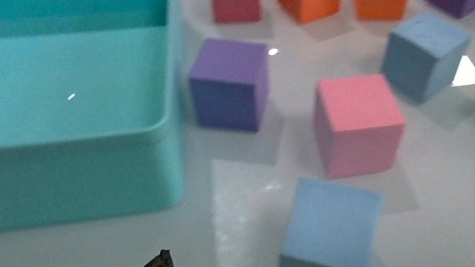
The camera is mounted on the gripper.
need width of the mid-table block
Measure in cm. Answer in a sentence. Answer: The span of the mid-table block from edge to edge is 7.9 cm.
